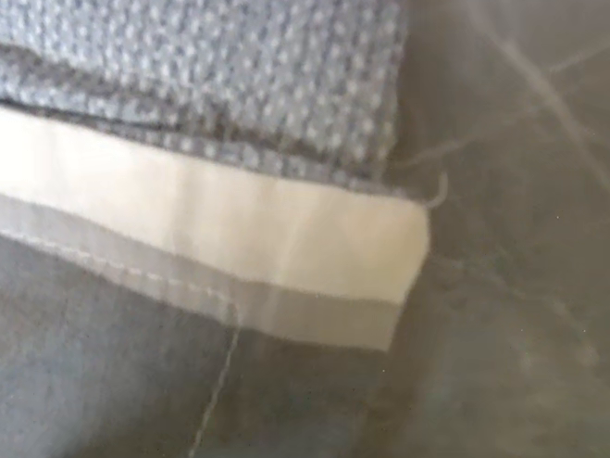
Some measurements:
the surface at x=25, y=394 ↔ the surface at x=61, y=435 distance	0.9 cm
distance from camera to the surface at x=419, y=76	9.4 cm
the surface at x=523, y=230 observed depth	9.5 cm
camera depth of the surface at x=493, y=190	9.5 cm
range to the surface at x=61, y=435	10.3 cm
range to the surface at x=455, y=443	10.1 cm
